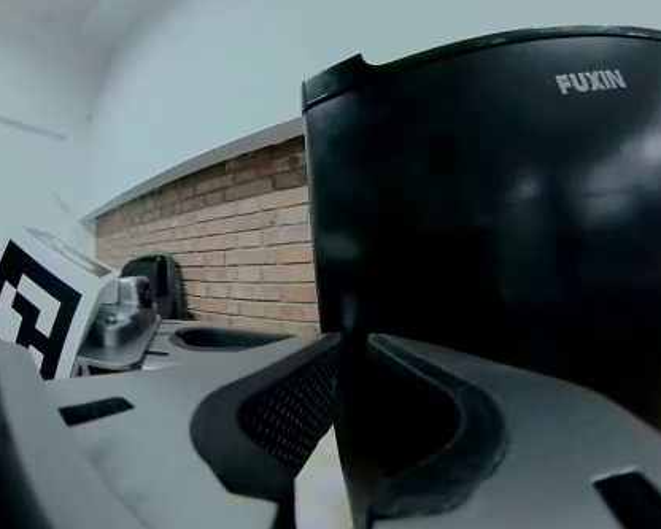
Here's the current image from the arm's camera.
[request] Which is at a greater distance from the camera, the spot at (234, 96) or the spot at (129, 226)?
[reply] The spot at (129, 226)
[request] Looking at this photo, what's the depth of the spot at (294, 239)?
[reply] 741 mm
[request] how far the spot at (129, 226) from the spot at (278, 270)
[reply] 1180 mm
